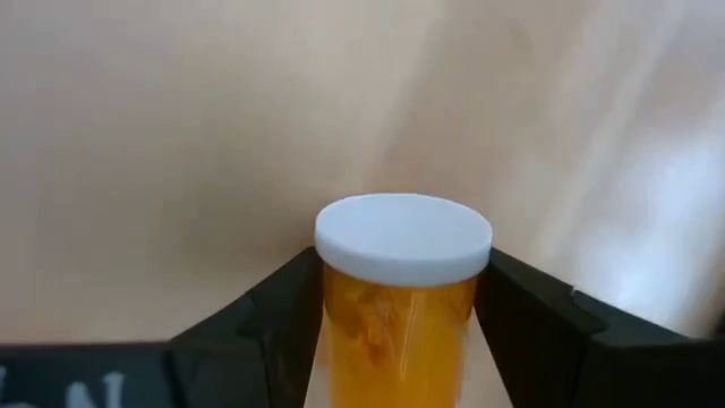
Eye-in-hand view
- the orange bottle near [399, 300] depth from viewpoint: 3 inches
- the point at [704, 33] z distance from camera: 4 inches
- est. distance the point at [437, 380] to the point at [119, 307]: 3 inches
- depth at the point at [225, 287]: 3 inches
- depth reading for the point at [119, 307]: 3 inches
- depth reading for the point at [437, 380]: 3 inches
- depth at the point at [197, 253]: 3 inches
